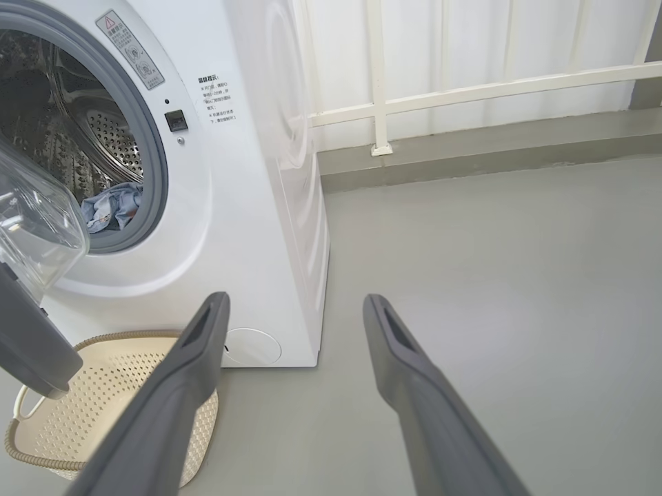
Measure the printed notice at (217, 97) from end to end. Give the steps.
Actual size: about 3.9 cm
Edges: (196, 102), (231, 95)
Apparent size = sqrt((231 - 196)^2 + (102 - 95)^2) = 36 px
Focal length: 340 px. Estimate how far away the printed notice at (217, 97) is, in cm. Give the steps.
Depth = focal length * actual size / apparent size = 340 * 3.9 / 36 = 36.8 cm
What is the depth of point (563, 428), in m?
0.426
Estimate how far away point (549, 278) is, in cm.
64.6
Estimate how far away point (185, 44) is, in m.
0.321
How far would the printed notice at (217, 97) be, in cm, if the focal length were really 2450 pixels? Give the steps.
Depth = focal length * actual size / apparent size = 2450 * 3.9 / 36 = 265.4 cm
